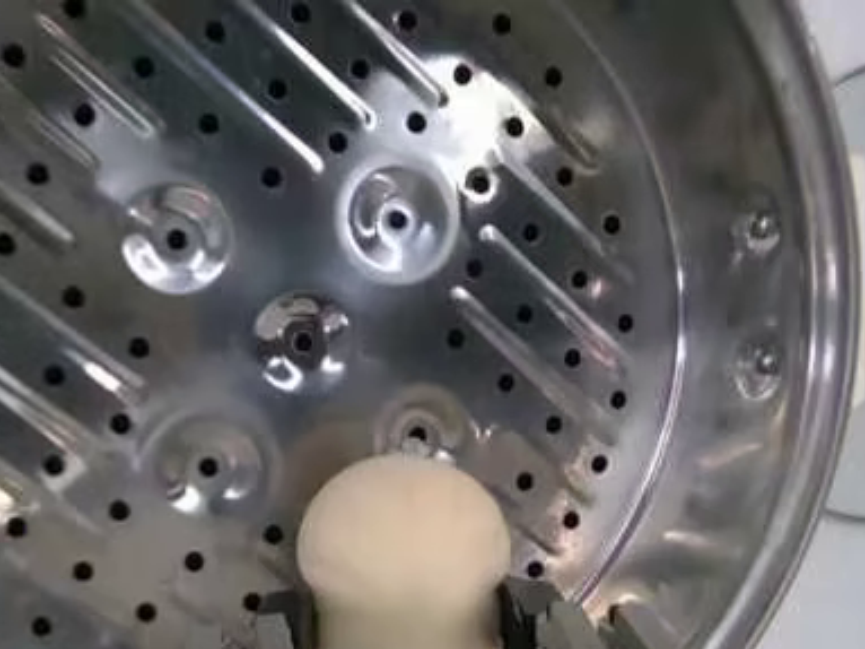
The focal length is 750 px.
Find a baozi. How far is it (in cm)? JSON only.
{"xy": [400, 550], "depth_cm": 22.6}
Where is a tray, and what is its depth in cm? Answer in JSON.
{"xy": [98, 405], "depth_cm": 23.1}
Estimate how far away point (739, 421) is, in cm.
23.8
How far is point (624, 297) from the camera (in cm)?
26.0
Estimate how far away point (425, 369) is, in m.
0.25
